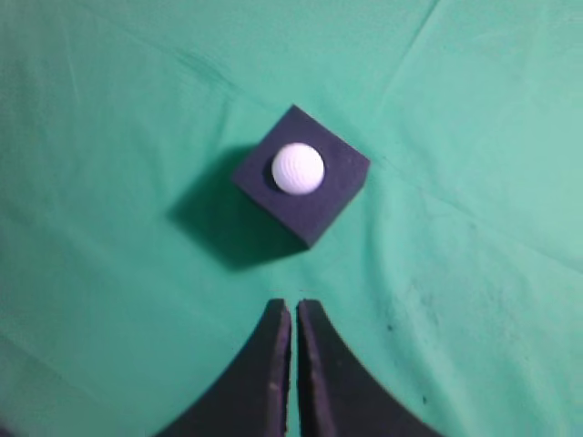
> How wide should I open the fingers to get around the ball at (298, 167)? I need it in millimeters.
Something like 41 millimeters.
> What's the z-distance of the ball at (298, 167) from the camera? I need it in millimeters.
343 millimeters.
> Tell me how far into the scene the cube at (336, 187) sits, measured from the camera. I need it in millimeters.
The cube at (336, 187) sits about 352 millimeters away.
